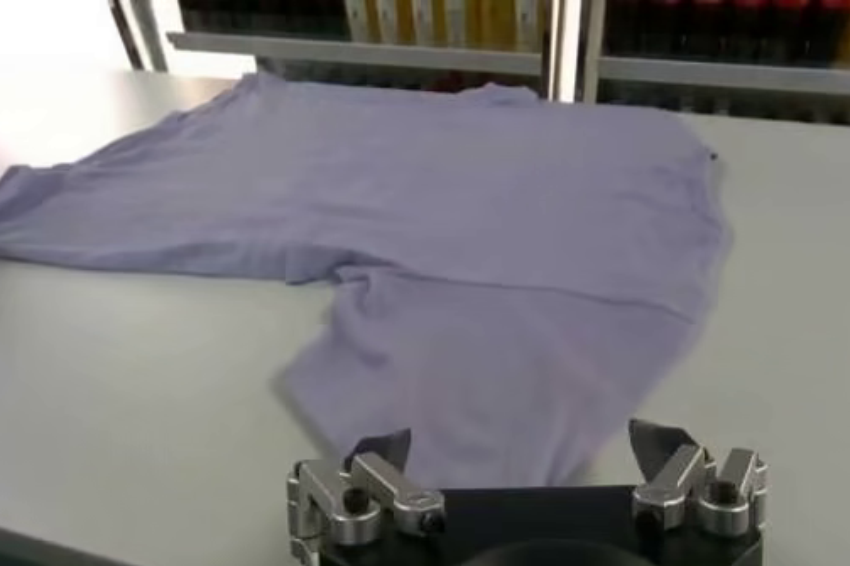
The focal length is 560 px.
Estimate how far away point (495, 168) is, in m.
0.511
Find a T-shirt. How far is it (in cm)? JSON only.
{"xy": [453, 186], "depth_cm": 48.3}
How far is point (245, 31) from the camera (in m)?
1.245
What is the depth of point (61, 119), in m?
0.620
